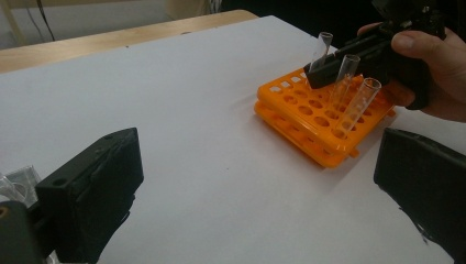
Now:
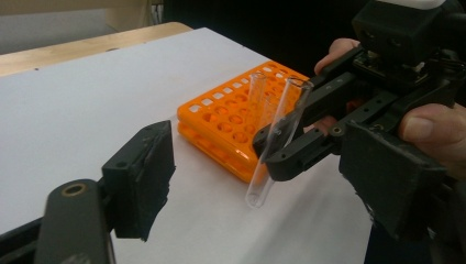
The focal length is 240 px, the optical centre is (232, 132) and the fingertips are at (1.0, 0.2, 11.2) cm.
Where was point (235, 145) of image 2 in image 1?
[317, 128]
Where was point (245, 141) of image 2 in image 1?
[327, 125]
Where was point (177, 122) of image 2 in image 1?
[255, 101]
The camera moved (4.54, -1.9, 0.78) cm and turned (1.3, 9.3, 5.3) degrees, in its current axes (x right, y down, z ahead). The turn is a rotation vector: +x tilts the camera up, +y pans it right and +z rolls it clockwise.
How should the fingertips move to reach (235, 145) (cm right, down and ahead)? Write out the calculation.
Same point in image 1: (317, 128)
Lens distortion: small
Without the rotation = (317, 128) rotated by (-1.3, -9.3, -5.3) degrees = (275, 128)
Parallax in x = 275 − 235 = 40 px
Pixels from centre = 275 − 232 = 43 px
Depth = (focal length × move right − pixels from centre × move ahead) / parallax = (240 × 4.54 − 43 × 0.78) / 40 = (1089.6 − 33.54) / 40 = 1056.06 / 40 = 26.4 cm
Right of the camera = (x − centre x) × depth / focal length = (235 − 232) × 26.4 / 240 = 0.3 cm
Down from the camera = (y − centre y) × depth / focal length = (145 − 132) × 26.4 / 240 = 1.4 cm
From the fingertips = (right, down, depth) − fingertips = (0.3, 1.4, 26.4) − (1.0, 0.2, 11.2) = (-0.7, 1.2, 15.2) cm
Would closing now pinch that exact spot? no
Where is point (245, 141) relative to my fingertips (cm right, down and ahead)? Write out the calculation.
Same point in image 1: (327, 125)
Lens distortion: small
Without the rotation = (327, 125) rotated by (-1.3, -9.3, -5.3) degrees = (284, 124)
Parallax in x = 284 − 245 = 39 px
Pixels from centre = 284 − 232 = 52 px
Depth = (focal length × move right − pixels from centre × move ahead) / parallax = (240 × 4.54 − 52 × 0.78) / 39 = (1089.6 − 40.56) / 39 = 1049.04 / 39 = 26.9 cm
Right of the camera = (x − centre x) × depth / focal length = (245 − 232) × 26.9 / 240 = 1.5 cm
Down from the camera = (y − centre y) × depth / focal length = (141 − 132) × 26.9 / 240 = 1.0 cm
From the fingertips = (right, down, depth) − fingertips = (1.5, 1.0, 26.9) − (1.0, 0.2, 11.2) = (0.5, 0.8, 15.7) cm
Would closing now pinch that exact spot? no
